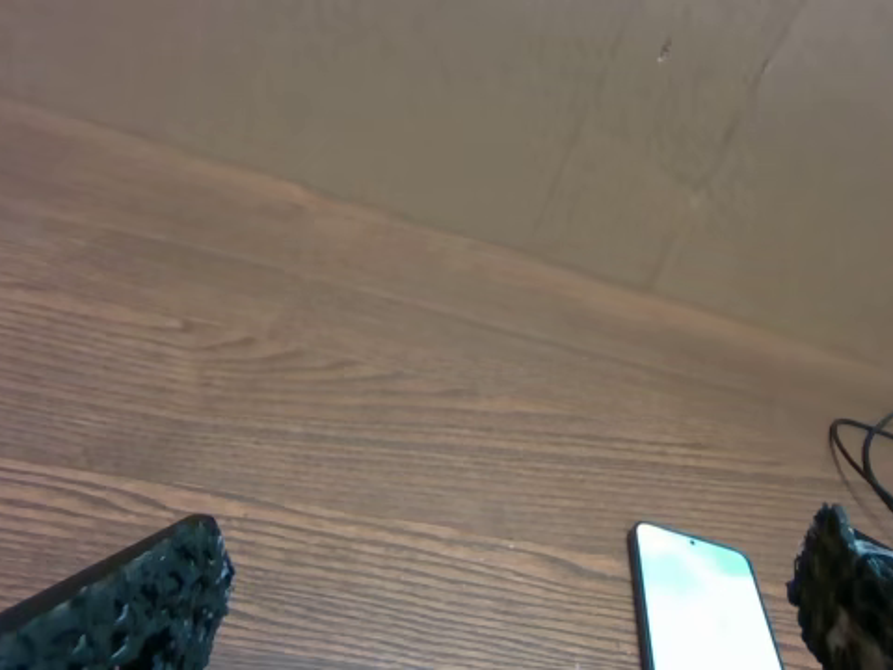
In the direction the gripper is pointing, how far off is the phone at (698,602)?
~15.3 centimeters.
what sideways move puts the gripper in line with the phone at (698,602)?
Right by 9.2 centimeters.
